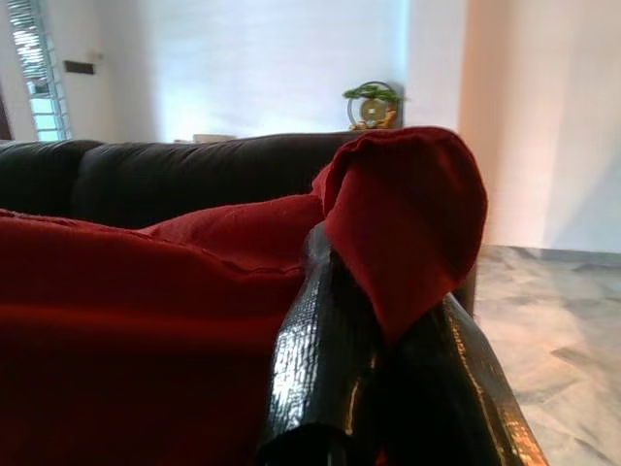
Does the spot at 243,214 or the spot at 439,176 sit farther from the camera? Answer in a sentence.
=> From the camera's viewpoint, the farther of the spot at 243,214 and the spot at 439,176 is the spot at 243,214.
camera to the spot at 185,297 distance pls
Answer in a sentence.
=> Judging by eye, the spot at 185,297 is 3.5 inches from the camera.
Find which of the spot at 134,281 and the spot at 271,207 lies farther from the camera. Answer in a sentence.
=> Depth comparison of the spot at 134,281 and the spot at 271,207: the farther is the spot at 271,207.
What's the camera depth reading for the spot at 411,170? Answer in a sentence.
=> The spot at 411,170 sits 2.5 inches from the camera.
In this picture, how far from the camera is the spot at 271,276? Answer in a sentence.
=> From the lens, the spot at 271,276 is about 3.8 inches away.
